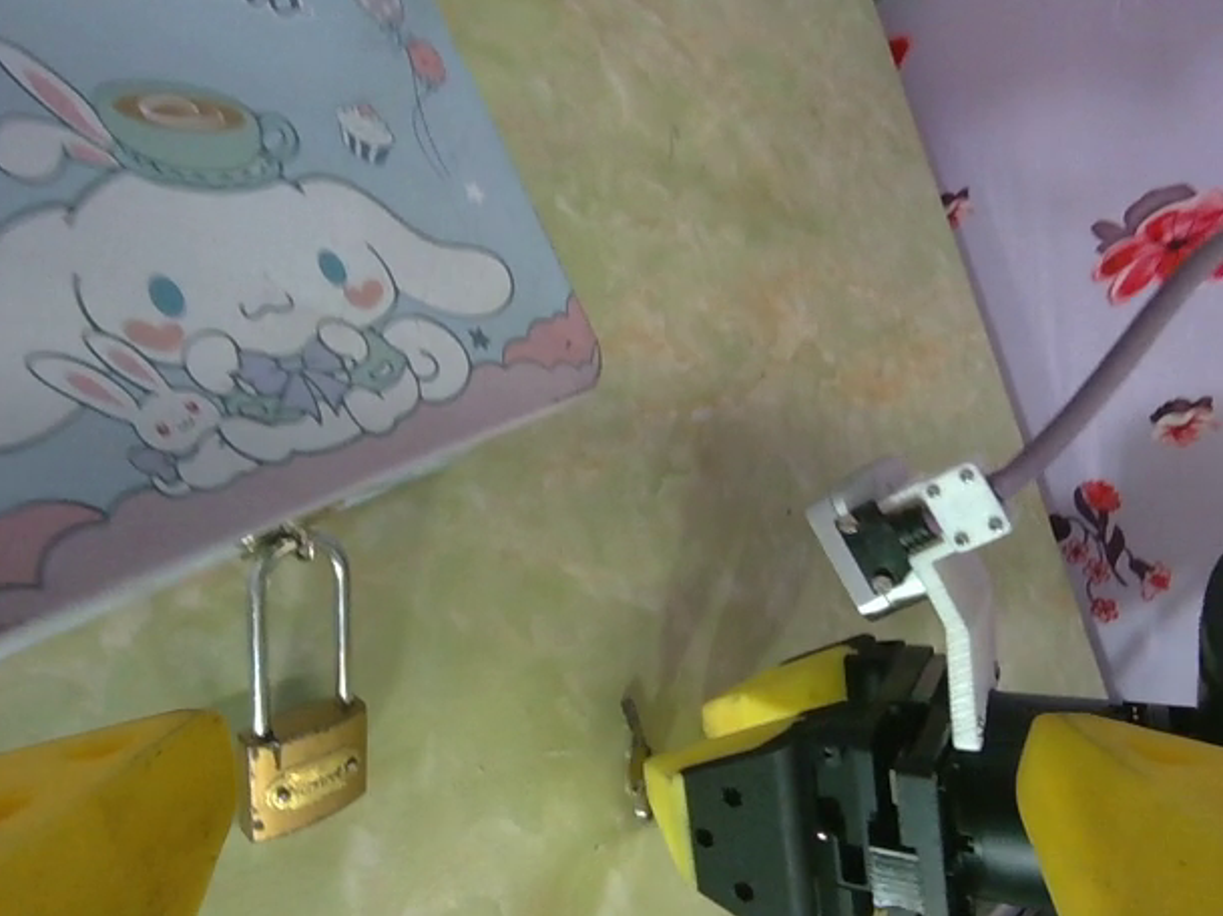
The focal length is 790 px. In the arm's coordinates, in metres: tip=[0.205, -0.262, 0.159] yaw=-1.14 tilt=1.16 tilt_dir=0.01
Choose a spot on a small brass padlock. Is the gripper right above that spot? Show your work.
Small brass padlock: at (302, 756)
Going straight down, the gripper lands at: (256, 772)
Gap right in the picture ≈ 0.010 m
Gap up in the picture ≈ 0.004 m
Picture right, in the arm's axes = (cos(yaw), sin(yaw)) = (cos(-1.14), sin(-1.14)) = (0.418, -0.909)
Picture up, in the arm's axes = (-sin(yaw), cos(yaw)) = (0.909, 0.418)
Move = gap right × picture right + gap up × picture up = 0.010 × (0.418, -0.909) + 0.004 × (0.909, 0.418) = (0.008, -0.007) m
Target = tip + move = (0.205, -0.262) + (0.008, -0.007) = (0.213, -0.269) m
Length of the move = √(0.008² + (-0.007)²) = 0.011 m
Lined up (within 0.02 m)? 0.011 < 0.02, so yes
